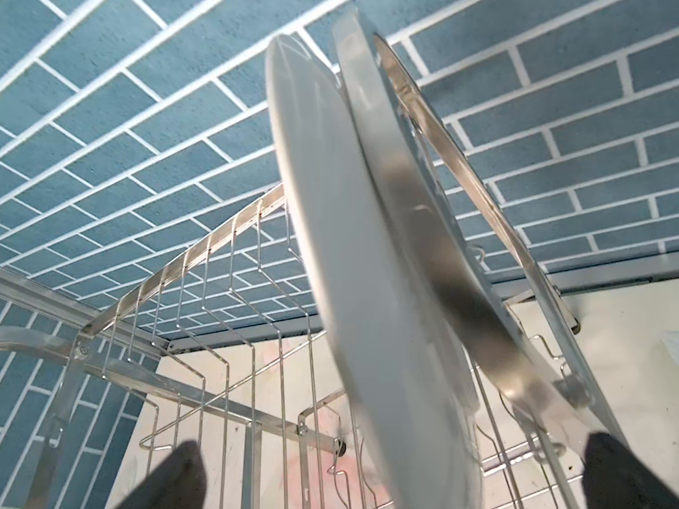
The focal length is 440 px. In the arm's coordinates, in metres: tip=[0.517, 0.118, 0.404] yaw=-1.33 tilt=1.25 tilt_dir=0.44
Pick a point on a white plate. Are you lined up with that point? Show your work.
White plate: at (419, 426)
Where the gripper would land if it went straight down: (386, 453)
Error right in the image: about 0.010 m
Error up in the image: about 0.003 m
Image right, in the arm's axes = (cos(yaw), sin(yaw)) = (cos(-1.33), sin(-1.33)) = (0.238, -0.971)
Image up, in the arm's axes = (-sin(yaw), cos(yaw)) = (0.971, 0.238)
Move = error right * image right + error up * image up = 0.010 * (0.238, -0.971) + 0.003 * (0.971, 0.238) = (0.005, -0.009) m
Goal = tip + move = (0.517, 0.118) + (0.005, -0.009) = (0.522, 0.109) m
Distance to move = sqrt(0.005^2 + (-0.009)^2) = 0.010 m
Lined up (within 0.02 m)? 0.010 < 0.02, so yes
